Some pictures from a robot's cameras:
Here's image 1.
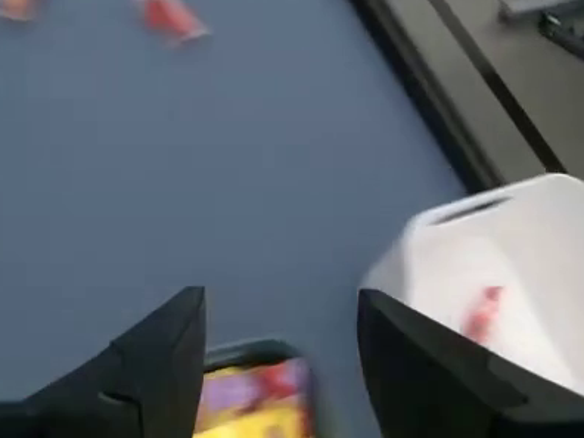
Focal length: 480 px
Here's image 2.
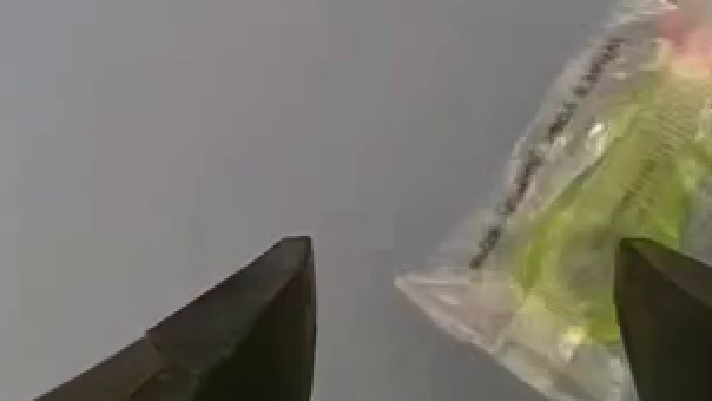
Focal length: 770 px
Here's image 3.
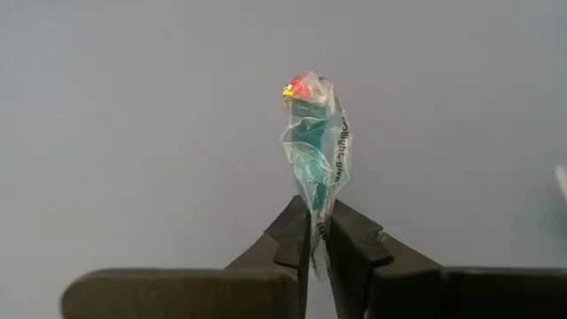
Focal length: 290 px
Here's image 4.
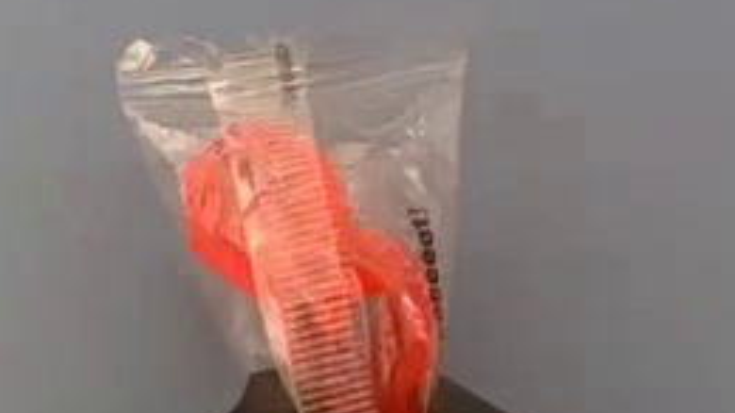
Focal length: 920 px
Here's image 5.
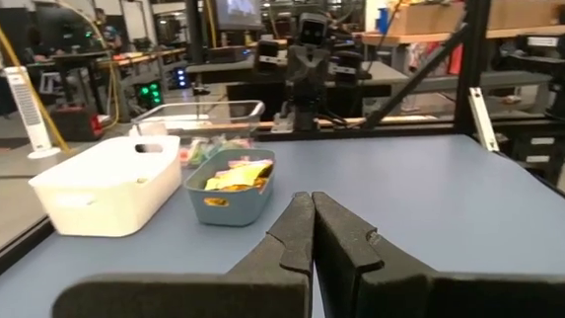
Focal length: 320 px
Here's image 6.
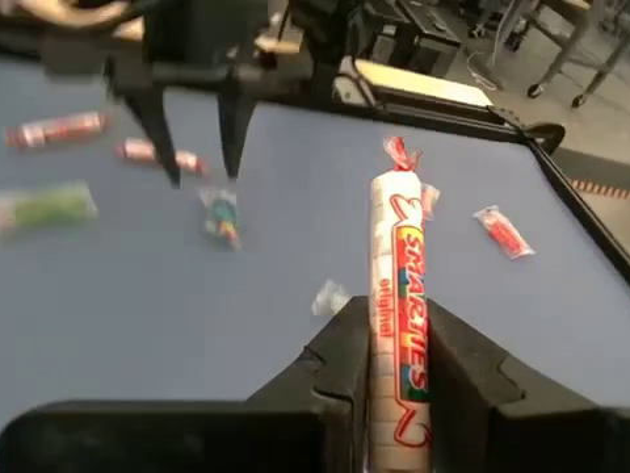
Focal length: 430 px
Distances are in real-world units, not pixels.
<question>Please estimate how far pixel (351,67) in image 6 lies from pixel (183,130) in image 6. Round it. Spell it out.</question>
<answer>twenty-eight centimetres</answer>
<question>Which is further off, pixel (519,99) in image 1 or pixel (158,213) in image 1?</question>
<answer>pixel (519,99) in image 1</answer>
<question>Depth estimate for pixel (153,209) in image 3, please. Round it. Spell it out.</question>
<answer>fifteen centimetres</answer>
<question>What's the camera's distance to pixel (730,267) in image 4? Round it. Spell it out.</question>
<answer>twelve centimetres</answer>
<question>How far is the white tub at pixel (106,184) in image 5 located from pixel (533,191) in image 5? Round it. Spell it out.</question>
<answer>sixty centimetres</answer>
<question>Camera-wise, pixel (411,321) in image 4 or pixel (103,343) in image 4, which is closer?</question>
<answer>pixel (411,321) in image 4</answer>
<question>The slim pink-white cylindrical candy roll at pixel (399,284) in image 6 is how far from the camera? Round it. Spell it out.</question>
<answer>nine centimetres</answer>
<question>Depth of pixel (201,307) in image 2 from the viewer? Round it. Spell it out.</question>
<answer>eight centimetres</answer>
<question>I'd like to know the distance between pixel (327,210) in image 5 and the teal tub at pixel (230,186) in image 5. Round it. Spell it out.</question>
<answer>thirty-seven centimetres</answer>
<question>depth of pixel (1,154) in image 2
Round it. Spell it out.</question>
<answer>sixteen centimetres</answer>
